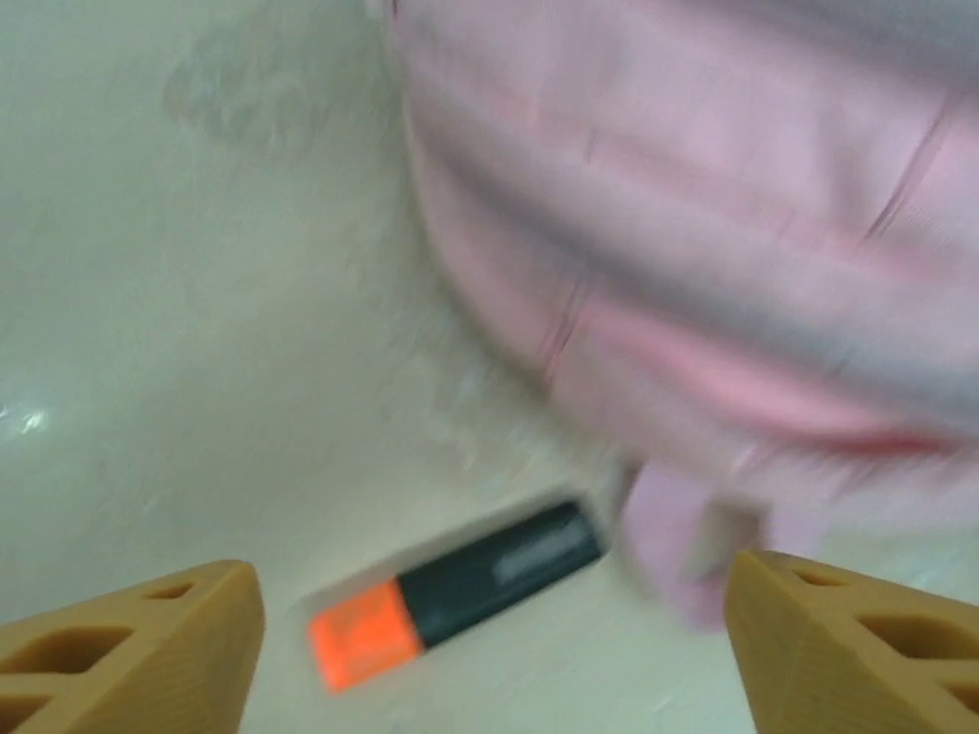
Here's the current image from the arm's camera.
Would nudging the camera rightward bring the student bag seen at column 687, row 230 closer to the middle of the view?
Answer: Yes
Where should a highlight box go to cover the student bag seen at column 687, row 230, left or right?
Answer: Right
